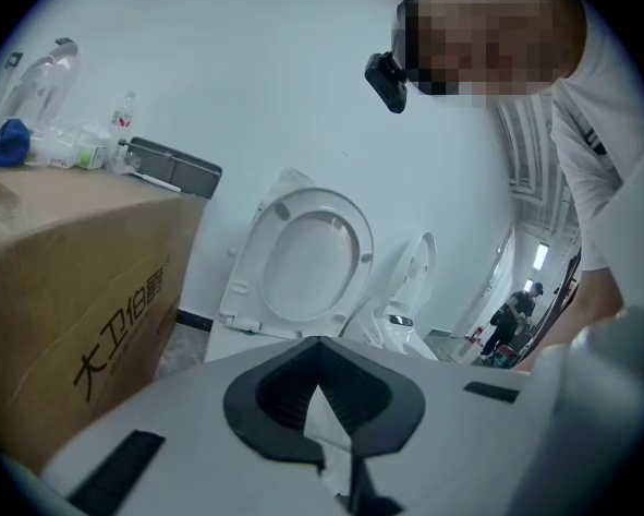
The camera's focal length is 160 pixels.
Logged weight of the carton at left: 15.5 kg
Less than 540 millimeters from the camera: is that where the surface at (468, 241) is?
nope

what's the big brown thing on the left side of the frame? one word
Box

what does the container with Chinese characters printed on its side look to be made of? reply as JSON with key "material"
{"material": "cardboard"}

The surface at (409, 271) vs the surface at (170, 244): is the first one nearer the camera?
nope

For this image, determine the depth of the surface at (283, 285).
approximately 407 millimeters

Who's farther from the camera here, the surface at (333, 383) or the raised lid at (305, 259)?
the raised lid at (305, 259)

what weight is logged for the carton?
15.5 kg

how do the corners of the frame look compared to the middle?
Darker, with heavy vignetting

